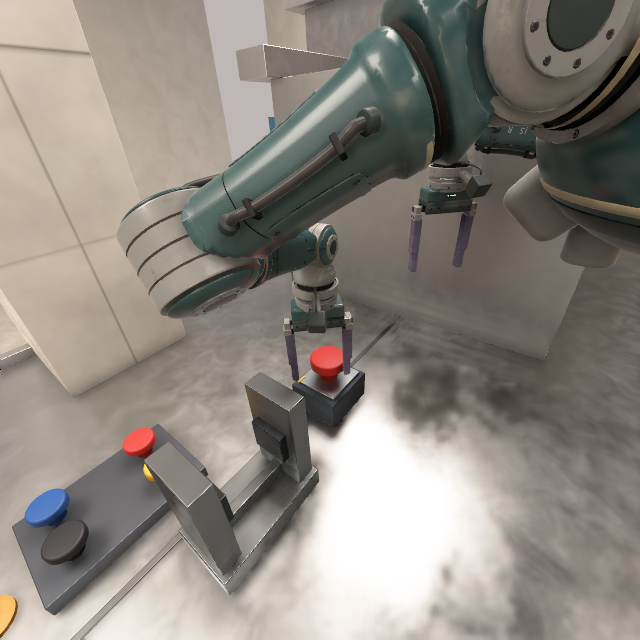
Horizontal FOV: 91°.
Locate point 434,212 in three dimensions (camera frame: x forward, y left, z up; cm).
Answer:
(53.8, -19.7, 18.5)

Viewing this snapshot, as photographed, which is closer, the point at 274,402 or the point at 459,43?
the point at 459,43

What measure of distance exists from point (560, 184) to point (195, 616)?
57.2cm

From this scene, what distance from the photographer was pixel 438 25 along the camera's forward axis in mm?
141

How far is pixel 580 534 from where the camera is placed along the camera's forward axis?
0.420m

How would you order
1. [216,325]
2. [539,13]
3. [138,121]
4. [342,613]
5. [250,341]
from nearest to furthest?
1. [539,13]
2. [342,613]
3. [250,341]
4. [216,325]
5. [138,121]

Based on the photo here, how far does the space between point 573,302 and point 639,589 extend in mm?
751

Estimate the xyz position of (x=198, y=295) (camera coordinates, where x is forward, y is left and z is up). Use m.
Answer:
(0.206, 0.080, 0.016)

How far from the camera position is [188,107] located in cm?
561.2

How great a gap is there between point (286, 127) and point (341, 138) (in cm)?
3.9

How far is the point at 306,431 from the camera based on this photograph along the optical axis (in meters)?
0.430

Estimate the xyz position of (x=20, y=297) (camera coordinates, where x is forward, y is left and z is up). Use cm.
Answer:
(56.5, 54.0, 4.1)

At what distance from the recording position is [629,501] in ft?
1.483

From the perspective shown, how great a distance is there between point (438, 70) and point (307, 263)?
25.8 centimetres

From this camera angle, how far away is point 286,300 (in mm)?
1011

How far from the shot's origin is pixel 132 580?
1.308 ft

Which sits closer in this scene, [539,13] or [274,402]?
[539,13]

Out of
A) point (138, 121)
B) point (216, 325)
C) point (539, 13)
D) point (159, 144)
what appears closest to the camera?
point (539, 13)

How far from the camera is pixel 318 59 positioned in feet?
2.843

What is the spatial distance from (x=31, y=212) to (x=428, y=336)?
85.7 cm

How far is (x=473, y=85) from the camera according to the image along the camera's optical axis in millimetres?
156

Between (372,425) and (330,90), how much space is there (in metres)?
0.535
